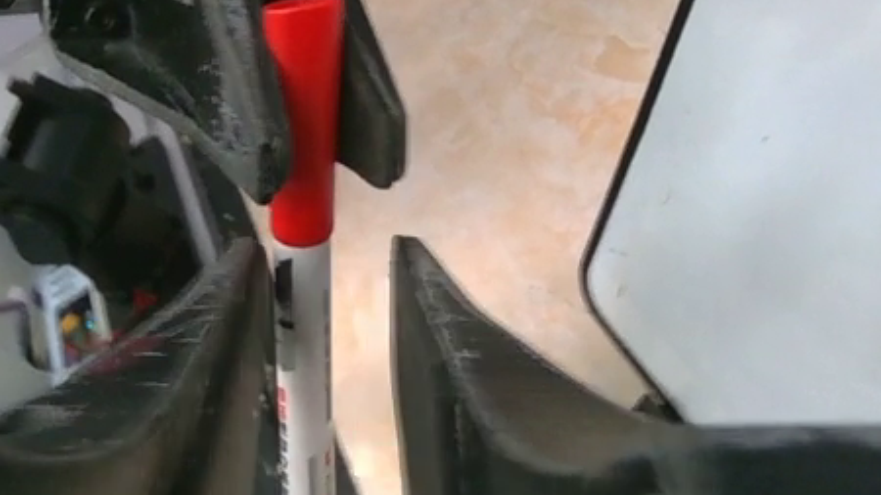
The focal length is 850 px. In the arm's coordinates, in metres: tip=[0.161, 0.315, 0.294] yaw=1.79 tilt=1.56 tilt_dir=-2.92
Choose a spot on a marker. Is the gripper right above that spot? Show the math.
Marker: at (302, 20)
Where the gripper would land: (330, 255)
Offset right in the image ≈ 0.015 m (measured parallel to the ground, though from here the point appears left of the landing spot)
Offset up in the image ≈ 0.011 m
Image right, in the arm's axes = (cos(yaw), sin(yaw)) = (cos(1.79), sin(1.79)) = (-0.217, 0.976)
Image up, in the arm's axes = (-sin(yaw), cos(yaw)) = (-0.976, -0.217)
Move = offset right · image right + offset up · image up = 0.015 · (-0.217, 0.976) + 0.011 · (-0.976, -0.217) = (-0.014, 0.012) m
New position = tip + move = (0.161, 0.315) + (-0.014, 0.012) = (0.147, 0.327) m
Length of the move = √((-0.014)² + 0.012²) = 0.018 m
Lined up (within 0.02 m)? 0.018 < 0.02, so yes
